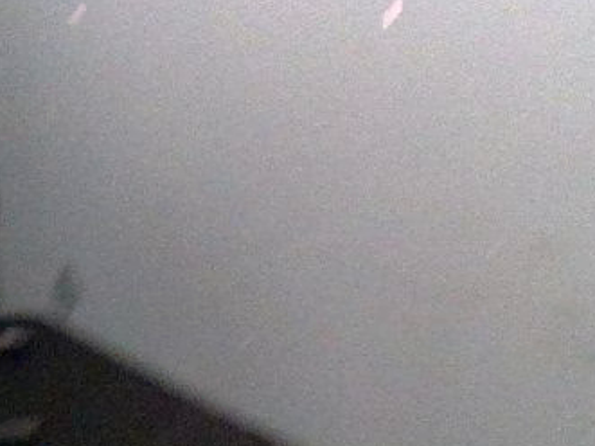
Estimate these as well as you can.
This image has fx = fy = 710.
Input: Camera-to-spot at pixel (x=63, y=13) range?
Output: Approx. 79.4cm
Input: Estimate depth: the spot at pixel (x=304, y=421).
Output: Approx. 59.8cm
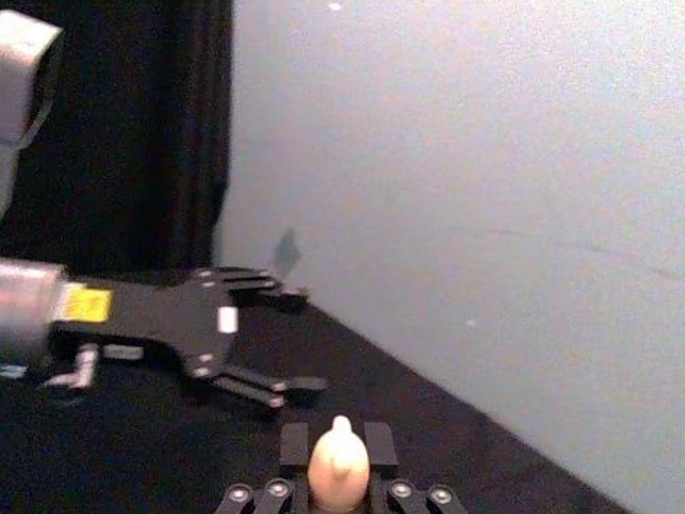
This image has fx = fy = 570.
Input: Camera-to-spot at pixel (x=12, y=418) range?
Output: Approx. 42.2cm
Input: Estimate depth: the spot at pixel (x=306, y=327).
Output: Approx. 68.0cm
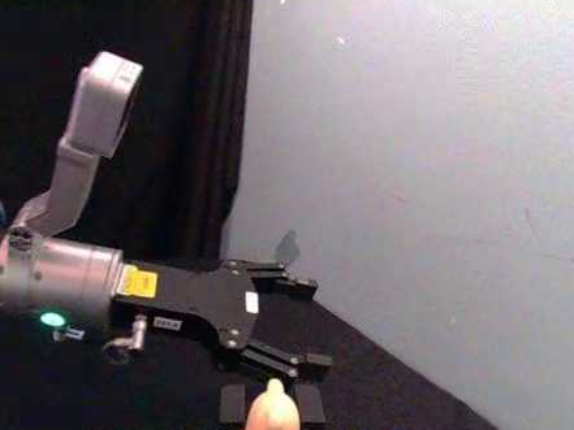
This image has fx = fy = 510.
Input: Camera-to-spot at pixel (x=99, y=426) range?
Output: Approx. 39.5cm
Input: Estimate depth: the spot at pixel (x=297, y=259).
Output: Approx. 80.8cm
